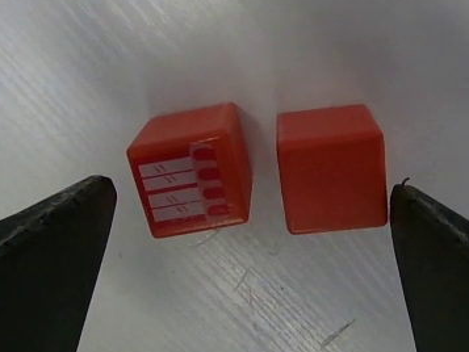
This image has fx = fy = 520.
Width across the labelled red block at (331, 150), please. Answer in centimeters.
2.9 centimeters
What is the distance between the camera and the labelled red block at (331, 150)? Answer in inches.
5.6 inches
